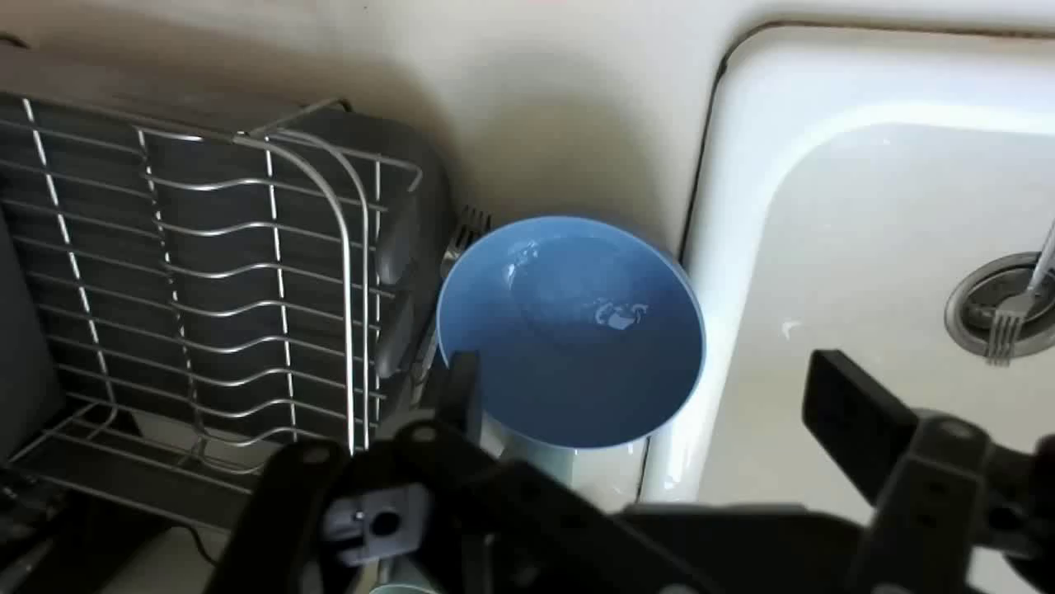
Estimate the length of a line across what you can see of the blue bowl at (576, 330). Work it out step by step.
True span ≈ 16.9 cm
Edge pixels: (437, 333), (703, 333)
Span in the image = 703 − 437 = 266 px
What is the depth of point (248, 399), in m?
0.509
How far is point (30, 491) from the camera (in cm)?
53.8
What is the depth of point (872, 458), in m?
0.131
